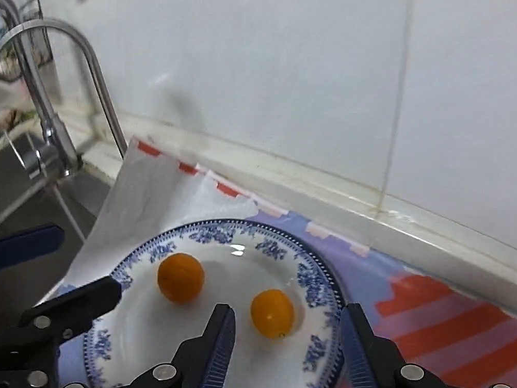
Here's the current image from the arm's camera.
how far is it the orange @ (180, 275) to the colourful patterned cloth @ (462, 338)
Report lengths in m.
0.231

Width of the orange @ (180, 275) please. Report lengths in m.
0.039

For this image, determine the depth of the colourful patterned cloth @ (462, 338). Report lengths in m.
0.219

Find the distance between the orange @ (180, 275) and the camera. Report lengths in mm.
237

